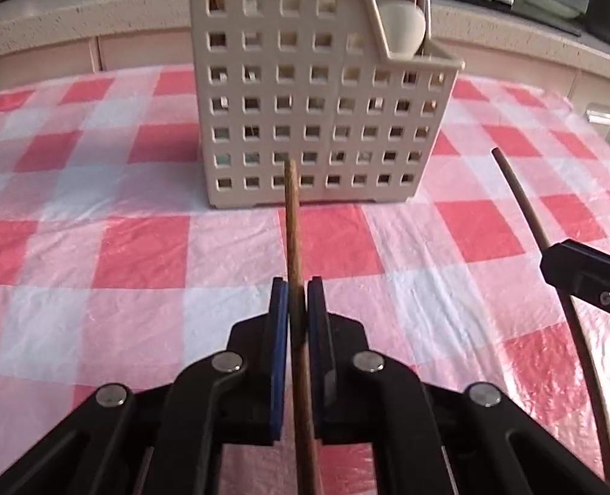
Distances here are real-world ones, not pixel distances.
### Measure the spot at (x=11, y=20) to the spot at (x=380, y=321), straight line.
49 cm

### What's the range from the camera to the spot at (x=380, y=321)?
20 cm

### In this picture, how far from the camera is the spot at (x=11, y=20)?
27 cm

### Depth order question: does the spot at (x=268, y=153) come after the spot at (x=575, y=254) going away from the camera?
yes

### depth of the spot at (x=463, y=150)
32 cm

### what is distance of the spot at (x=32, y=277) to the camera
19 cm

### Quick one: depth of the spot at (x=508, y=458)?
5 cm

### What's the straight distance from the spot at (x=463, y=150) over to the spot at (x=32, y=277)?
36 cm

